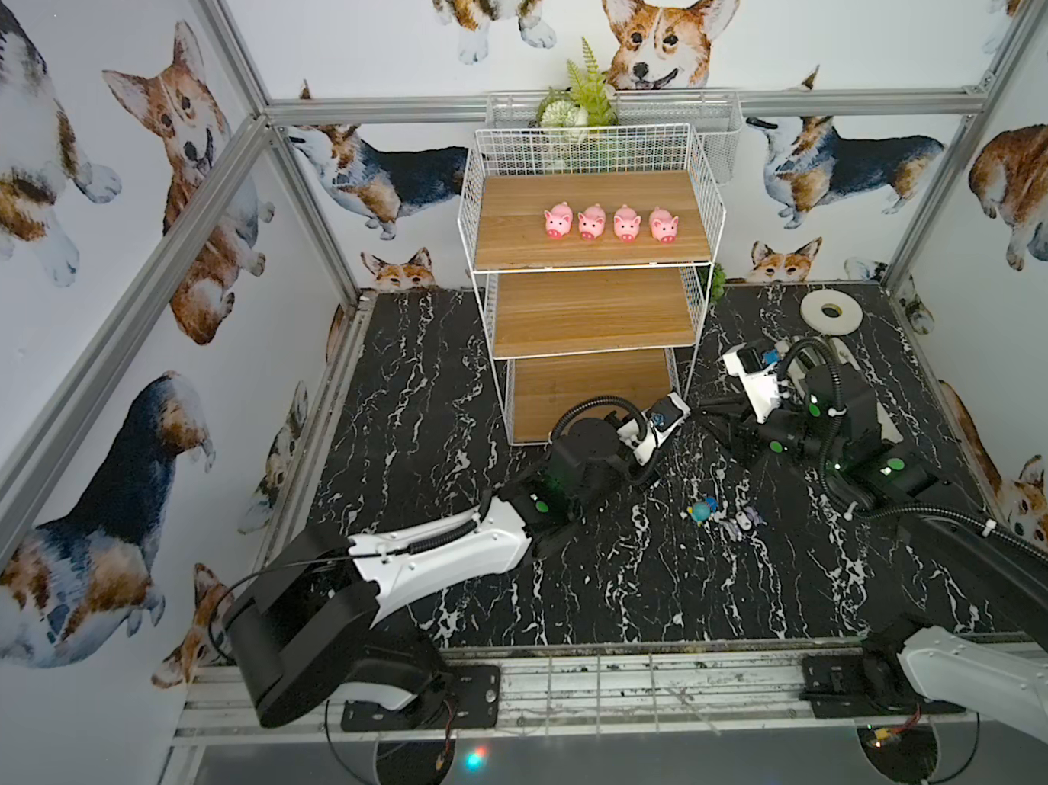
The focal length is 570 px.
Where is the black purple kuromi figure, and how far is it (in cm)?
(746, 520), 87.9 cm
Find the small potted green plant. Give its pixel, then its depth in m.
(719, 276), 1.053 m
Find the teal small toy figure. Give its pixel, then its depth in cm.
(700, 511), 89.9 cm
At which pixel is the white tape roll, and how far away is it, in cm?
(825, 309), 119.9 cm
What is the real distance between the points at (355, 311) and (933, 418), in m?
1.180
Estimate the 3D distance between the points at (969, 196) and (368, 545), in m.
1.109
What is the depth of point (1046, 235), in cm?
86.5
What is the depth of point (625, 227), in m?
0.701
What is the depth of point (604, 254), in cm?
70.3
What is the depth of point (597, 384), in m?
1.056
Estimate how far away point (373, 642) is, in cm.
54.9
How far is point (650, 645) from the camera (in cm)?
80.3
